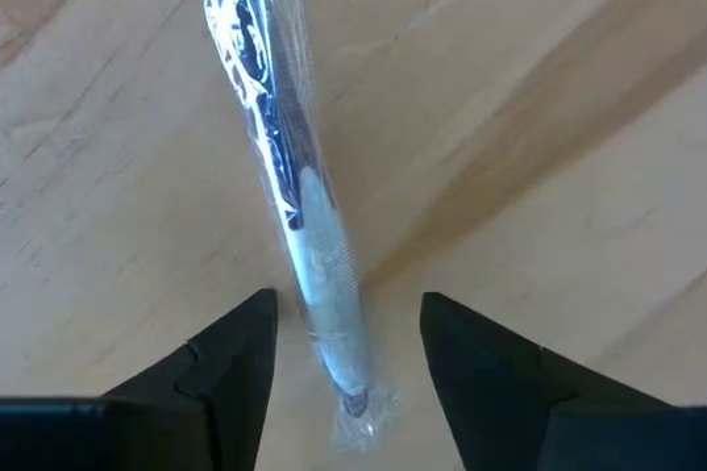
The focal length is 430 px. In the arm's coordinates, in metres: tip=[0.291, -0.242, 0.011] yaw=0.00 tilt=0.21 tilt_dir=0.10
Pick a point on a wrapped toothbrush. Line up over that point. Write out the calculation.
Wrapped toothbrush: at (304, 223)
Going straight down, the gripper lands at: (342, 303)
Gap right in the picture ≈ -0.010 m
Gap up in the picture ≈ 0.023 m
Picture right, in the arm's axes = (cos(yaw), sin(yaw)) = (cos(0.00), sin(0.00)) = (1.000, 0.000)
Picture up, in the arm's axes = (-sin(yaw), cos(yaw)) = (0.000, 1.000)
Move = gap right · picture right + gap up · picture up = -0.010 · (1.000, 0.000) + 0.023 · (0.000, 1.000) = (-0.010, 0.023) m
Target = tip + move = (0.291, -0.242) + (-0.010, 0.023) = (0.281, -0.219) m
Distance to move = √((-0.010)² + 0.023²) = 0.025 m
Lined up before the move (within 0.02 m)? 0.025 ≥ 0.02, so no
